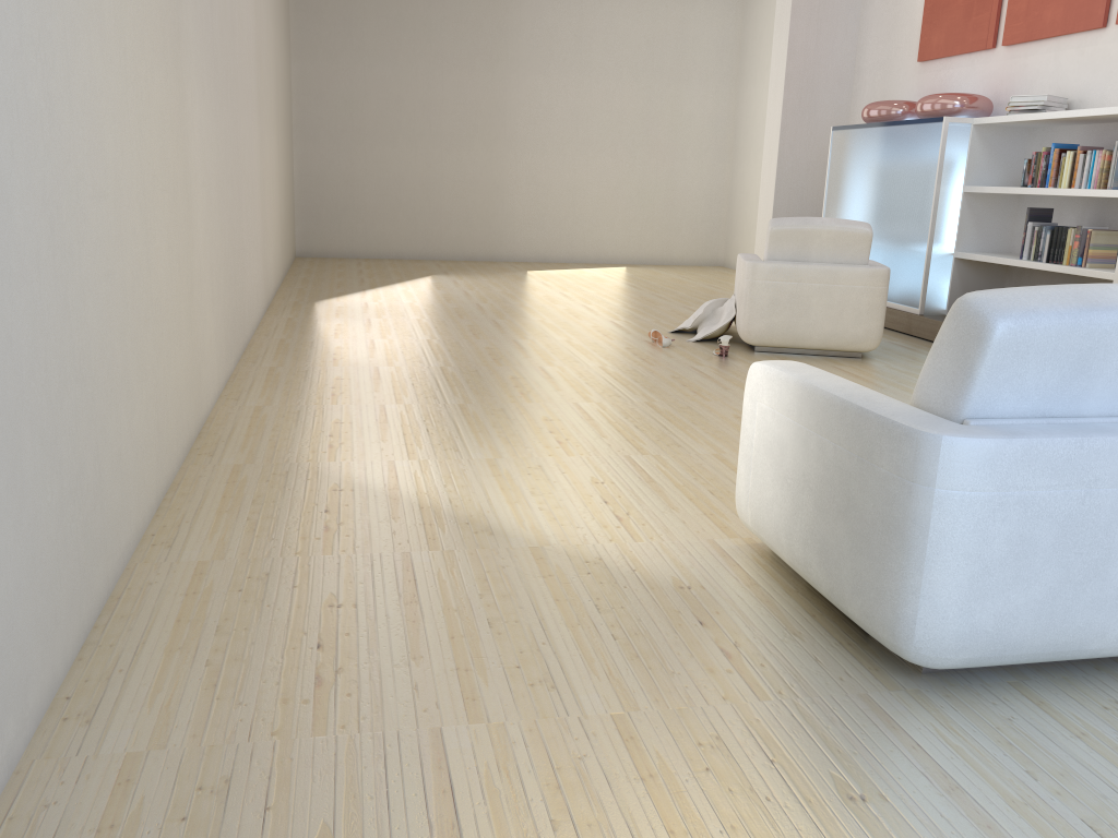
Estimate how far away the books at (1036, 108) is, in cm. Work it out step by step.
Edges: (1005, 108), (1068, 106)
Real size ≈ 41.8 cm
Size in pixels = √((1068 - 1005)² + (108 - 106)²) = 63 px
Focal length ≈ 970 px
Depth = focal length × real size / size in pixels = 970 × 41.8 / 63 = 643.6 cm
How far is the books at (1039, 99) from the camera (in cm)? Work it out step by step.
Edges: (1010, 96), (1068, 101)
Real size ≈ 38.7 cm
Size in pixels = √((1068 - 1010)² + (101 - 96)²) = 58 px
Depth = focal length × real size / size in pixels = 970 × 38.7 / 58 = 647.2 cm
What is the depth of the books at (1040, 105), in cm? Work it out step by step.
Edges: (1006, 106), (1068, 105)
Real size ≈ 41.8 cm
Size in pixels = √((1068 - 1006)² + (106 - 105)²) = 62 px
Depth = focal length × real size / size in pixels = 970 × 41.8 / 62 = 654.0 cm
